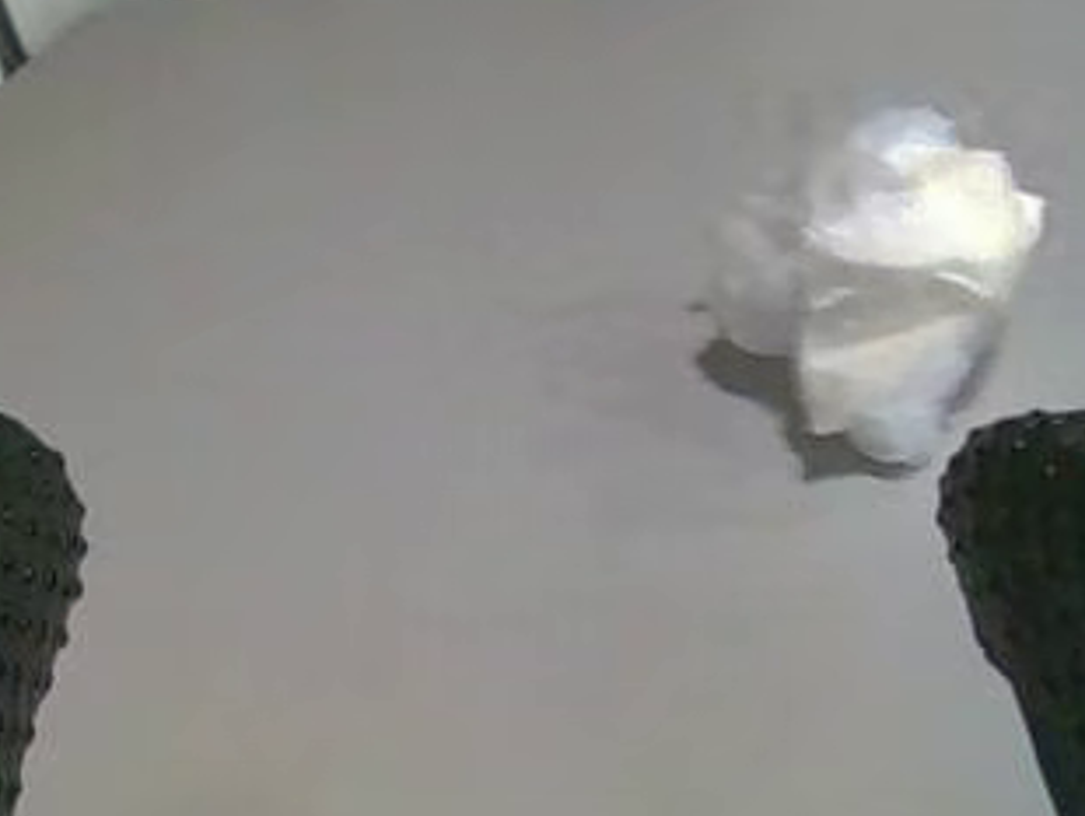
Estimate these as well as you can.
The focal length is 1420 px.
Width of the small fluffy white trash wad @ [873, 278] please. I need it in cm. 4.8 centimeters
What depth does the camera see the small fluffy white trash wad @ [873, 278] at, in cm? 21.9 centimeters
